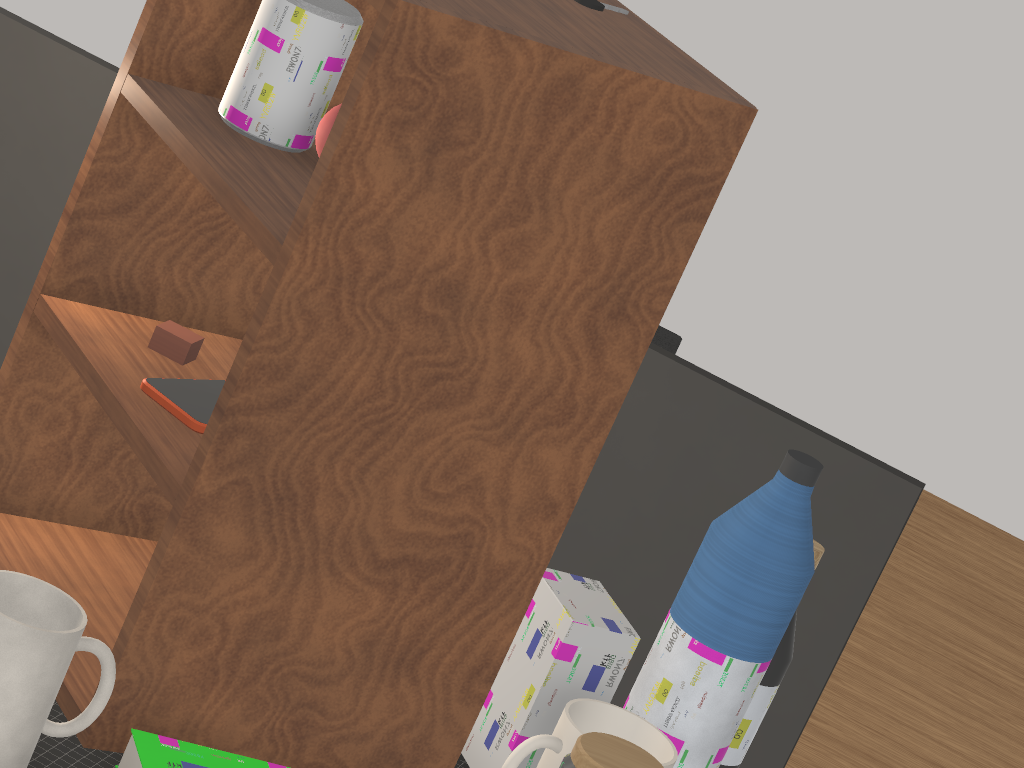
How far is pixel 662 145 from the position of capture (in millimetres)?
2142

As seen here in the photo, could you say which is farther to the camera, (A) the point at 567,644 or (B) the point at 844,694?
(B) the point at 844,694

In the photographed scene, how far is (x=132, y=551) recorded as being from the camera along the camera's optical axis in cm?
247.0

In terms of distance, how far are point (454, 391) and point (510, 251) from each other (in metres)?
0.108

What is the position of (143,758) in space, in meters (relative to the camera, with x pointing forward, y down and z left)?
(2.112, 0.253, 0.249)

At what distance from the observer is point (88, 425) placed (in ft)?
7.977

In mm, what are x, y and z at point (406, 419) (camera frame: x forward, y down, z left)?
(2153, 24, 73)

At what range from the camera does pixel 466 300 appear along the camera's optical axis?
2130mm

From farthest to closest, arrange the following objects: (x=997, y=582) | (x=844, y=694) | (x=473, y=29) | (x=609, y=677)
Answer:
(x=997, y=582) > (x=844, y=694) > (x=609, y=677) > (x=473, y=29)

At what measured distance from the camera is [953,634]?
5.964 metres

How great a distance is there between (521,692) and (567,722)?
9.0cm

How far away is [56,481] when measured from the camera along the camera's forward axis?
244.2 centimetres

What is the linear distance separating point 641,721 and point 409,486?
28.7 centimetres

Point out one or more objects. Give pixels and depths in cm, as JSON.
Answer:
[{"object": "box", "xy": [552, 667], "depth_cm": 232.2}, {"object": "mug", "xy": [41, 664], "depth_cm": 204.2}]

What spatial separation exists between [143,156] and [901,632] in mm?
3698

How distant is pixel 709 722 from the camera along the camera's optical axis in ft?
7.904

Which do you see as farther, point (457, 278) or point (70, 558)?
point (70, 558)

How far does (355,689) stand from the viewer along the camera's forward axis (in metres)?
2.243
